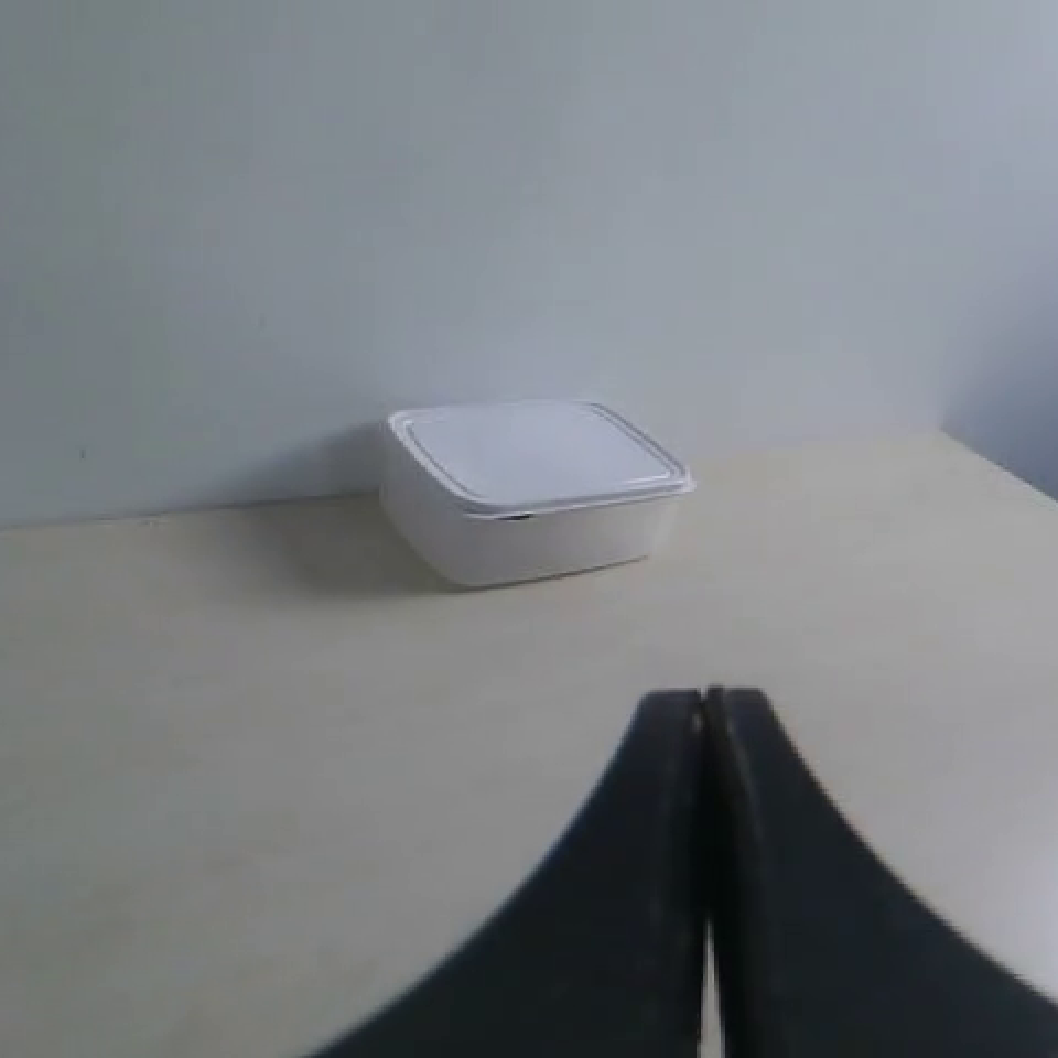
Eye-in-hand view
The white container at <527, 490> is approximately 8 in in width.
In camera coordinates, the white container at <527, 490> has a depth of 26 in.
